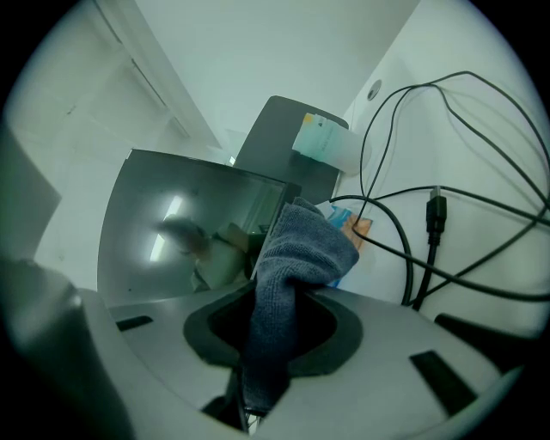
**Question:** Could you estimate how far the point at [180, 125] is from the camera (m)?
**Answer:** 2.265 m

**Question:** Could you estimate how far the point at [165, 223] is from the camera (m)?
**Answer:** 0.141 m

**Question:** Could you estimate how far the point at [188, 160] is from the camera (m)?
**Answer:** 0.147 m

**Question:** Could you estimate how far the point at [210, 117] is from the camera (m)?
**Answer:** 1.643 m

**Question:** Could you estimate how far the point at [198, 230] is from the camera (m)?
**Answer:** 0.136 m

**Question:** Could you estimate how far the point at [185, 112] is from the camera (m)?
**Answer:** 1.853 m

